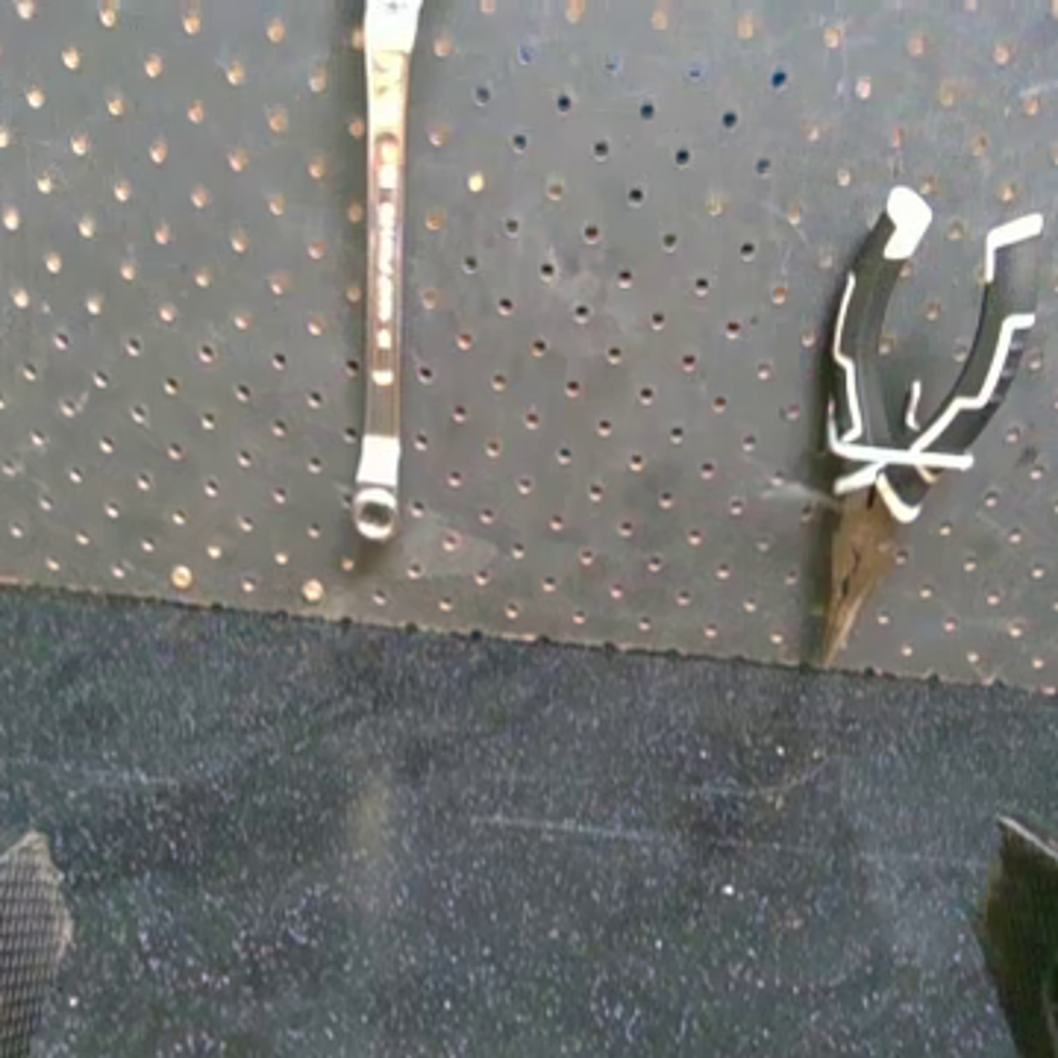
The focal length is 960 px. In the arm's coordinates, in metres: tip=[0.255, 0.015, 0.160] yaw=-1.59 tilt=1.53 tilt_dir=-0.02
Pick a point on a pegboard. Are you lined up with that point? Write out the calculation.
Pegboard: at (19, 295)
Where the gripper would land if lowered straight down: below the image
Error right in the image: about -0.184 m
Error up in the image: about 0.256 m
Image right, in the arm's axes = (cos(yaw), sin(yaw)) = (cos(-1.59), sin(-1.59)) = (-0.019, -1.000)
Image up, in the arm's axes = (-sin(yaw), cos(yaw)) = (1.000, -0.019)
Move = error right * image right + error up * image up = -0.184 * (-0.019, -1.000) + 0.256 * (1.000, -0.019) = (0.259, 0.179) m
Target = tip + move = (0.255, 0.015) + (0.259, 0.179) = (0.514, 0.194) m
Distance to move = sqrt(0.259^2 + 0.179^2) = 0.315 m
Lined up (within 0.02 m)? 0.315 >= 0.02, so no
